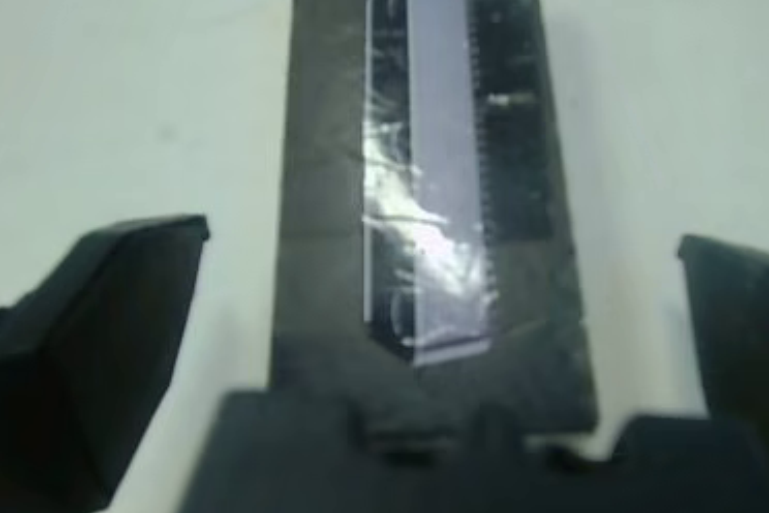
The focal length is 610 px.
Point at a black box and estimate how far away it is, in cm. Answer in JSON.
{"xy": [426, 309], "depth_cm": 9.9}
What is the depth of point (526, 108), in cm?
11.5
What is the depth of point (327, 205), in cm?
10.7
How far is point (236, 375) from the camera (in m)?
0.126
